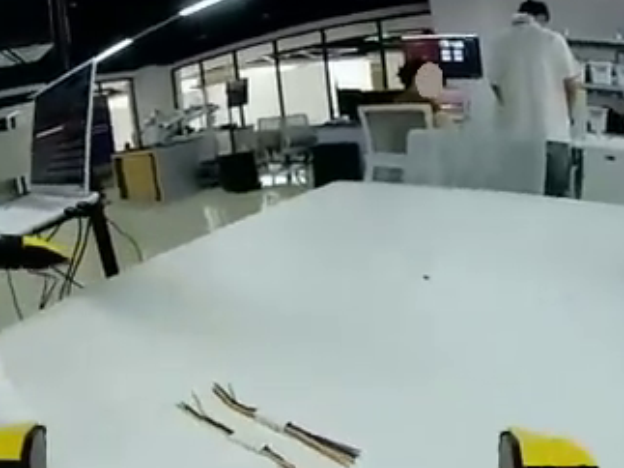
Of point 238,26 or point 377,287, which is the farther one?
point 238,26

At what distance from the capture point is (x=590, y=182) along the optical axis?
2284mm

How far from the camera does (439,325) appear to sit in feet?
1.454

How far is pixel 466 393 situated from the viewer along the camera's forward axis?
32.9 cm

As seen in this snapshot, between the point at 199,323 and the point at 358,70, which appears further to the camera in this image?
the point at 358,70

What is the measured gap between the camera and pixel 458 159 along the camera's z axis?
45.35 inches

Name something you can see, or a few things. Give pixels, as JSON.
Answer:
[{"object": "cables", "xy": [284, 463]}]

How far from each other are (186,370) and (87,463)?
15.2cm

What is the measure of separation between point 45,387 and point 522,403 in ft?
1.595

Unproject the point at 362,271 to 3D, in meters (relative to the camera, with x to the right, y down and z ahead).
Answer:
(0.076, 0.056, 0.609)

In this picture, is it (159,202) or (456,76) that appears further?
(159,202)

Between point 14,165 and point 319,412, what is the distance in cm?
603.0

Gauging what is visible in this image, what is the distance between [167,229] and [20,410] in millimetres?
3492

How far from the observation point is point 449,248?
670 mm

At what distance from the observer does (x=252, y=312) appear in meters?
0.515

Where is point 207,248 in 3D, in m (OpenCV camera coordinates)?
(-0.204, 0.028, 0.785)

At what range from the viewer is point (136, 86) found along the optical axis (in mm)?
5310

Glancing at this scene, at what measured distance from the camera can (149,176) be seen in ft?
15.765
